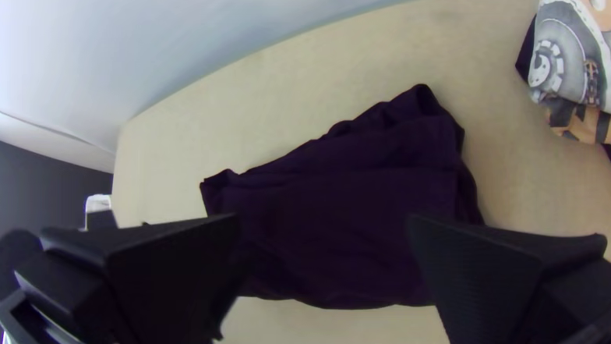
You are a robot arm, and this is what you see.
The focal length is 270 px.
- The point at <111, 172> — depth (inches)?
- I'd estimate 55.0 in.
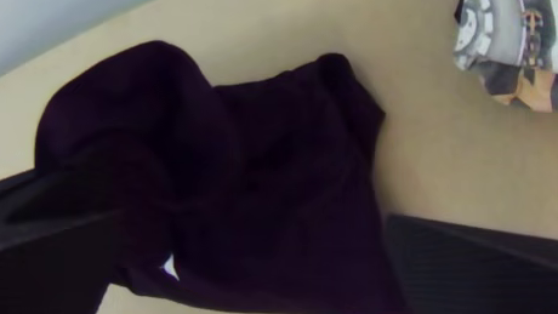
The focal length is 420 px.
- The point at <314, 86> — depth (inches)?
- I'd estimate 12.4 in.
